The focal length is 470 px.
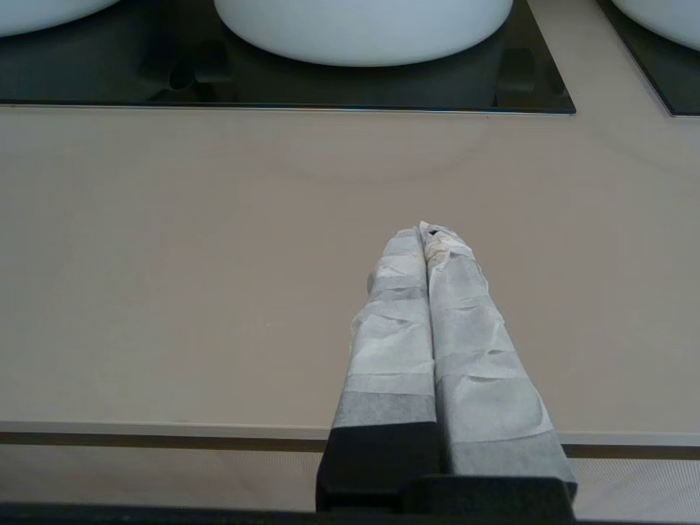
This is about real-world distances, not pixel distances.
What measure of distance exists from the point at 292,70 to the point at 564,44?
21.9 cm

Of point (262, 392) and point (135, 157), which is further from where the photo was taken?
point (135, 157)

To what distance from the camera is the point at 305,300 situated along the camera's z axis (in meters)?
0.223

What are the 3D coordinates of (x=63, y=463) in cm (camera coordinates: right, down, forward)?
(-12.6, 8.9, 21.6)

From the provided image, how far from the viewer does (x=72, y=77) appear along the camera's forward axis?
1.184 feet

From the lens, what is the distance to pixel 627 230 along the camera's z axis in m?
0.238

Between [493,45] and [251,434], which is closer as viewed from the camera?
[251,434]

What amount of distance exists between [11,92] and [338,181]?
0.259 m

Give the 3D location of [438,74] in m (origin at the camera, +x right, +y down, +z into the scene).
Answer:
(0.065, -0.137, 0.339)

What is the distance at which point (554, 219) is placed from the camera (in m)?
0.245

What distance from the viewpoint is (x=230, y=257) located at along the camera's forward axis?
0.791ft

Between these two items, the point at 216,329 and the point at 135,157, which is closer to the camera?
the point at 216,329

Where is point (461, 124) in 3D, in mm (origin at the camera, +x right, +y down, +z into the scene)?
(73, -90, 302)

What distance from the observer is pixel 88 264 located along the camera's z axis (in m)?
0.245

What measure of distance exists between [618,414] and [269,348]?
148 millimetres

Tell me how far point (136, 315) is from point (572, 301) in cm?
20.3

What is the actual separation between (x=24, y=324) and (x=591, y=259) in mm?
272

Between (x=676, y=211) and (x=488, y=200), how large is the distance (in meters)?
0.104

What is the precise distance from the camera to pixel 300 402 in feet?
0.636

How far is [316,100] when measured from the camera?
325mm

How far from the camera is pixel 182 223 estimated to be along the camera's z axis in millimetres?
258
